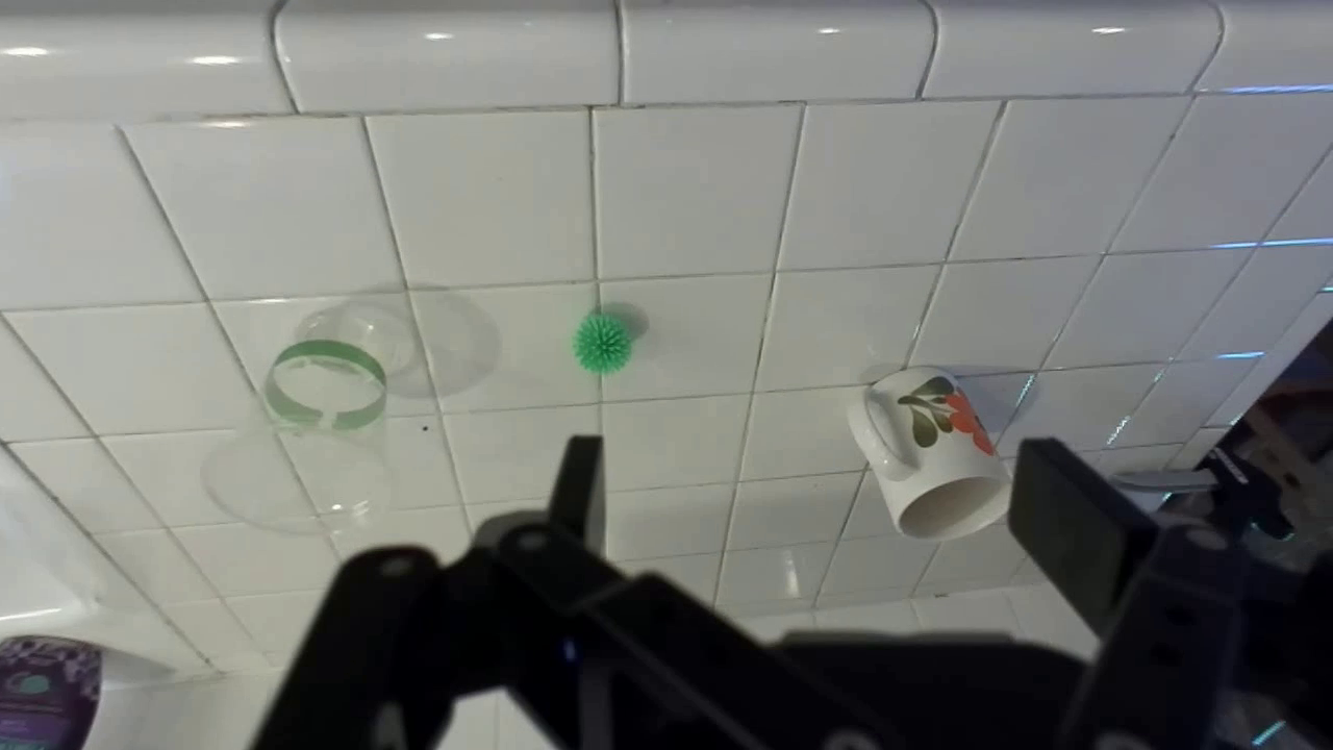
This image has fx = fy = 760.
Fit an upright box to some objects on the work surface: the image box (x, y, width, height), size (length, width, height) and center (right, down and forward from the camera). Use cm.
green spiky ball: [574, 314, 57, 60], [3.9, 3.3, 1.8], [-4.2, -2.3, 48.8] cm

